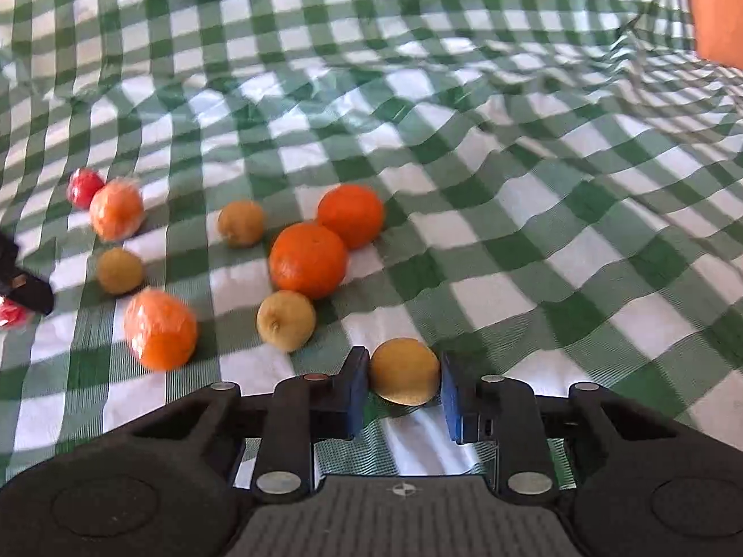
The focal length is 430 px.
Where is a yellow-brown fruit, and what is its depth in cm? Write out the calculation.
Pixel: (404, 371)
Opposite edges: (402, 405), (408, 337)
Apparent size = √((408 − 402)² + (405 − 337)²) = 68 px
Physical size ≈ 2.2 cm
Distance = focal length × physical size ÷ apparent size = 430 × 2.2 ÷ 68 = 13.9 cm
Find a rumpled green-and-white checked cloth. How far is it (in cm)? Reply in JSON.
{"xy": [523, 163], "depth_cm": 26.6}
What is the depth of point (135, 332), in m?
0.159
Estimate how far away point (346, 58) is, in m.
0.422
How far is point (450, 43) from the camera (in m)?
0.460
